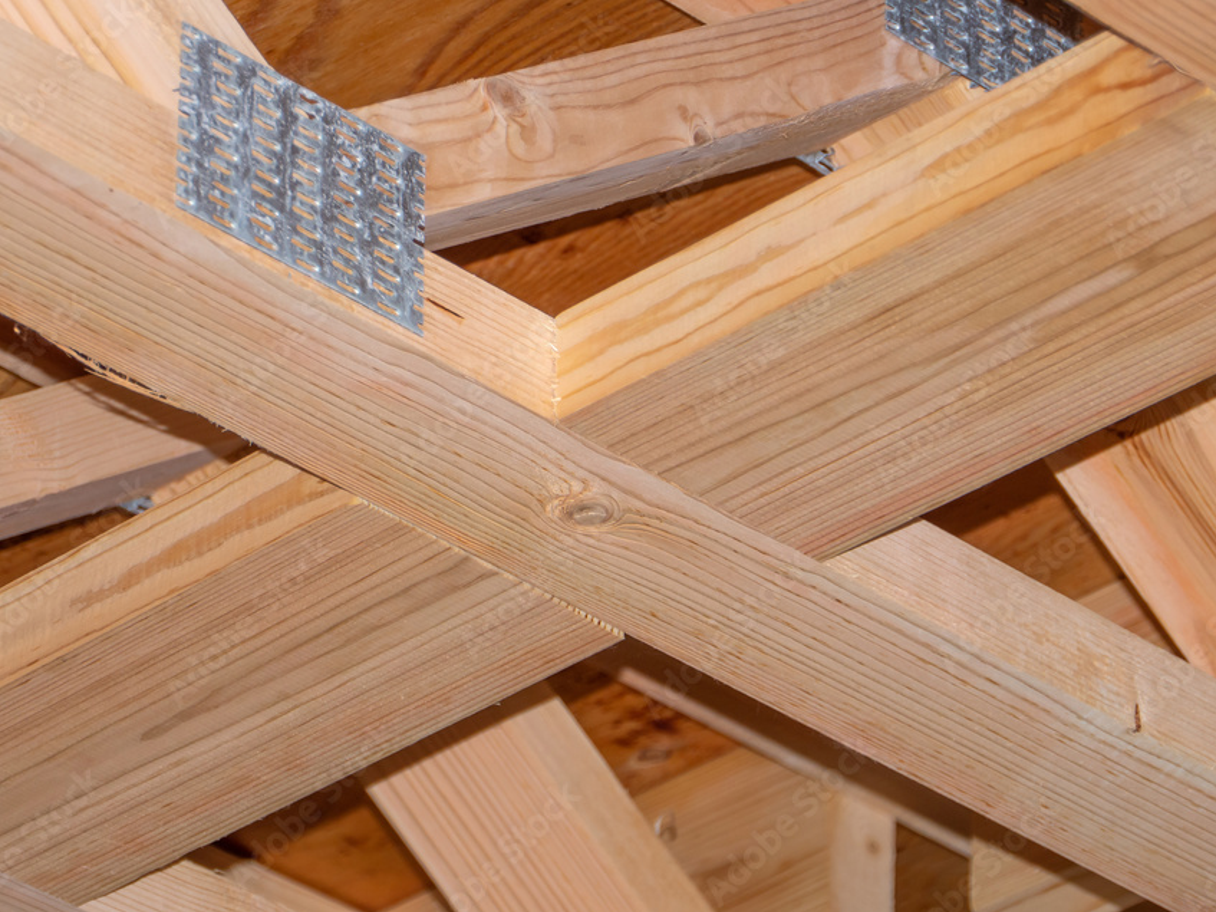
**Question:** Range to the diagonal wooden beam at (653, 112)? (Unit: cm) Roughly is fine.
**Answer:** 130

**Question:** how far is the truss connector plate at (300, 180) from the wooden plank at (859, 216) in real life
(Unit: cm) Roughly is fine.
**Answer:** 25

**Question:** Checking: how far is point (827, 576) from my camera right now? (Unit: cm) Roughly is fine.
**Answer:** 115

